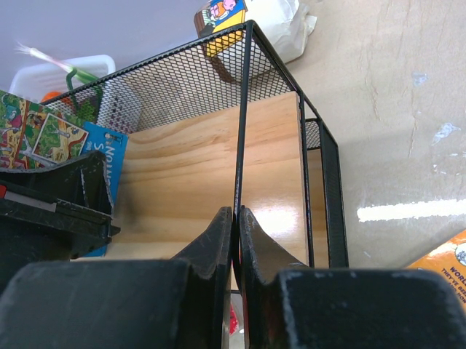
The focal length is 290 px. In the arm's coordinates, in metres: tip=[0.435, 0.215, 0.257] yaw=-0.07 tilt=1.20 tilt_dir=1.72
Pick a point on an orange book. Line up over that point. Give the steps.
Orange book: pixel (447, 259)
Spot straight below the gripper: (284, 225)
Offset right in the image ≈ 0.109 m
Offset up in the image ≈ -0.025 m
Image right, in the arm's axes = (cos(yaw), sin(yaw)) = (cos(-0.07), sin(-0.07)) = (0.998, -0.070)
Image up, in the arm's axes = (-sin(yaw), cos(yaw)) = (0.070, 0.998)
Move = offset right × image right + offset up × image up = 0.109 × (0.998, -0.070) + (-0.025) × (0.070, 0.998) = (0.107, -0.033) m
New position = tip + move = (0.435, 0.215) + (0.107, -0.033) = (0.542, 0.182) m
Distance to move = √(0.107² + (-0.033)²) = 0.112 m
Lined up before the move (within 0.02 m)? 0.112 ≥ 0.02, so no
